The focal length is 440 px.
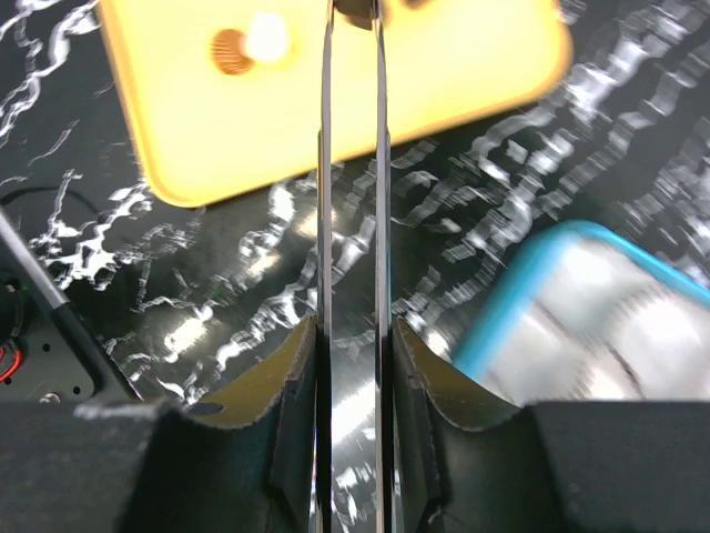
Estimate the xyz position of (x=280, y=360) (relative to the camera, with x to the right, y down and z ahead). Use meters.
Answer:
(-0.019, 0.021, 0.104)

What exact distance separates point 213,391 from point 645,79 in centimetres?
37.3

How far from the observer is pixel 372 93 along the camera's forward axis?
309 mm

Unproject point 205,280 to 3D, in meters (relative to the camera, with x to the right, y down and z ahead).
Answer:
(-0.113, 0.007, 0.319)

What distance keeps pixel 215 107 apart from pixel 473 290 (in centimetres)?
23.0

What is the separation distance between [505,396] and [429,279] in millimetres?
91

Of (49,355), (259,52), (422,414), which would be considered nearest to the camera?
(422,414)

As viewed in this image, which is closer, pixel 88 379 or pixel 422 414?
pixel 422 414

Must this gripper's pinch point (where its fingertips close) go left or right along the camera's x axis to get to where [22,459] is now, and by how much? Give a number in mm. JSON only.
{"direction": "left", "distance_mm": 23}

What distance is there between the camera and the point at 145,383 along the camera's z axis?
322 millimetres

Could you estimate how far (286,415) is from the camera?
7.3 centimetres

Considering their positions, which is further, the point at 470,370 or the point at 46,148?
the point at 46,148

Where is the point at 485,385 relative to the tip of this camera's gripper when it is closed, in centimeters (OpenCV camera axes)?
(8.3, 5.5, 13.1)

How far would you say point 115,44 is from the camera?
324mm

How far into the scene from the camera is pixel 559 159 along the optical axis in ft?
0.974

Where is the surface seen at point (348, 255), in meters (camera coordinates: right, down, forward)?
(-0.007, -0.011, 0.310)

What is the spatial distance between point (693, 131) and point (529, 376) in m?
0.199

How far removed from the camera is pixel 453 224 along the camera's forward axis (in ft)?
0.993

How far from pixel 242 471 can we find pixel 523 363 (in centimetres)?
25.8

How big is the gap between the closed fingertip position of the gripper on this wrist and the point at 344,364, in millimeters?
165

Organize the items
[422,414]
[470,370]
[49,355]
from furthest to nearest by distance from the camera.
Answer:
[49,355] > [470,370] > [422,414]

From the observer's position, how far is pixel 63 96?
336 mm

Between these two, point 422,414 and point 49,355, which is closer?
point 422,414

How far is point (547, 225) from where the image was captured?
296mm

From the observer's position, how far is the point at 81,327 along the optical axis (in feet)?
1.075

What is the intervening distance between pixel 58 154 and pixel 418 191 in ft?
0.918

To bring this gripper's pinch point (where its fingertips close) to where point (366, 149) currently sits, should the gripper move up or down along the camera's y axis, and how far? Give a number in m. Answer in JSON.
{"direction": "up", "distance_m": 0.104}
